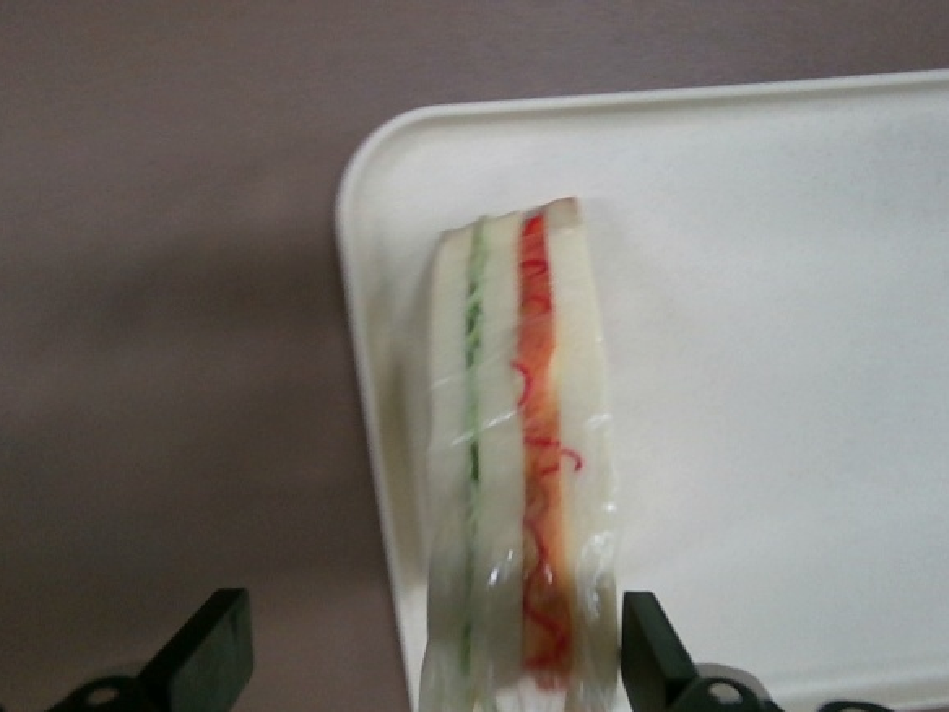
Query: For the fingertips, which is closer: the sandwich located at (517, 472) or the tray located at (810, 360)?
Result: In the comparison of the sandwich located at (517, 472) and the tray located at (810, 360), the gripper's nearest is the sandwich.
